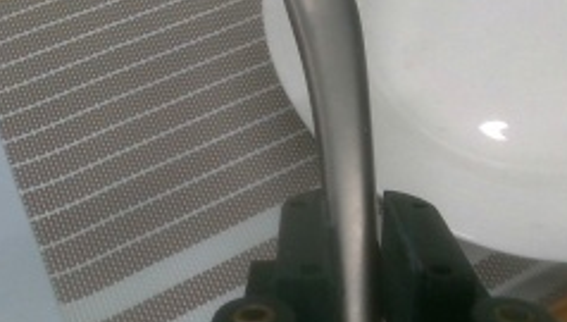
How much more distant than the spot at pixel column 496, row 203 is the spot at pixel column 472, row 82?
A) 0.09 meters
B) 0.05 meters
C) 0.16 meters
B

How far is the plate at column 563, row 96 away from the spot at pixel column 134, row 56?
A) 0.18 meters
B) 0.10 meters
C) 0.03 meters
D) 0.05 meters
A

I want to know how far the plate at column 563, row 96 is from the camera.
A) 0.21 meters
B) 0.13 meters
A

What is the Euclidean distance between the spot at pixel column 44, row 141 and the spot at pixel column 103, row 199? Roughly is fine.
0.04 meters

